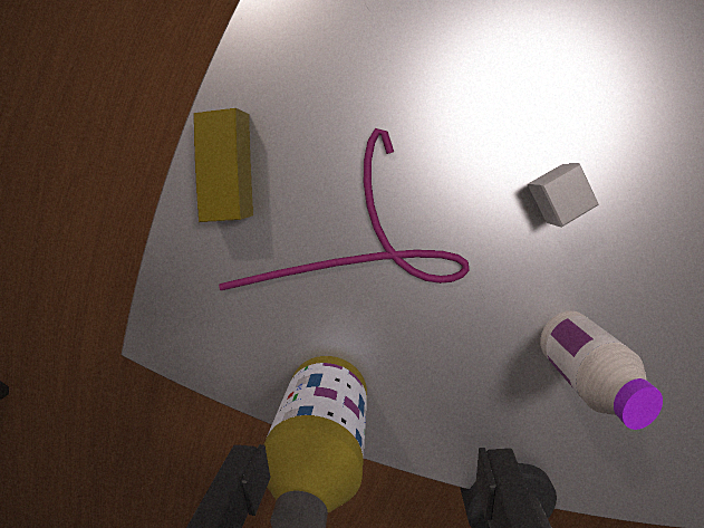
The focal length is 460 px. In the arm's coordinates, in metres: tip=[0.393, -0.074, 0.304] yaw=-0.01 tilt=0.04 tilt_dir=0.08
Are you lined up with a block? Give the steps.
Block: pixel (223, 165)
Going straight down, the gripper lands at: (377, 289)
Gap right in the image ≈ -0.108 m
Gap up in the image ≈ 0.099 m
Image right, in the arm's axes = (cos(yaw), sin(yaw)) = (cos(-0.01), sin(-0.01)) = (1.000, -0.010)
Image up, in the arm's axes = (-sin(yaw), cos(yaw)) = (0.010, 1.000)
Move = gap right * image right + gap up * image up = -0.108 * (1.000, -0.010) + 0.099 * (0.010, 1.000) = (-0.107, 0.100) m
Goal = tip + move = (0.393, -0.074) + (-0.107, 0.100) = (0.286, 0.026) m
Distance to move = sqrt((-0.107)^2 + 0.100^2) = 0.146 m
Lined up (within 0.02 m)? 0.146 >= 0.02, so no
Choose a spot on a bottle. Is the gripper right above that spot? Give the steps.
Bottle: pixel (317, 442)
Going straight down, the gripper lands at: (377, 289)
Gap right in the image ≈ -0.035 m
Gap up in the image ≈ -0.062 m
Image right, in the arm's axes = (cos(yaw), sin(yaw)) = (cos(-0.01), sin(-0.01)) = (1.000, -0.010)
Image up, in the arm's axes = (-sin(yaw), cos(yaw)) = (0.010, 1.000)
Move = gap right * image right + gap up * image up = -0.035 * (1.000, -0.010) + (-0.062) * (0.010, 1.000) = (-0.036, -0.062) m
Goal = tip + move = (0.393, -0.074) + (-0.036, -0.062) = (0.357, -0.136) m
Distance to move = sqrt((-0.036)^2 + (-0.062)^2) = 0.072 m
Lined up (within 0.02 m)? 0.072 >= 0.02, so no
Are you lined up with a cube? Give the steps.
Cube: pixel (563, 194)
Going straight down, the gripper lands at: (377, 289)
Gap right in the image ≈ 0.136 m
Gap up in the image ≈ 0.076 m
Image right, in the arm's axes = (cos(yaw), sin(yaw)) = (cos(-0.01), sin(-0.01)) = (1.000, -0.010)
Image up, in the arm's axes = (-sin(yaw), cos(yaw)) = (0.010, 1.000)
Move = gap right * image right + gap up * image up = 0.136 * (1.000, -0.010) + 0.076 * (0.010, 1.000) = (0.137, 0.075) m
Goal = tip + move = (0.393, -0.074) + (0.137, 0.075) = (0.530, 0.001) m
Distance to move = sqrt(0.137^2 + 0.075^2) = 0.156 m
Lined up (within 0.02 m)? 0.156 >= 0.02, so no
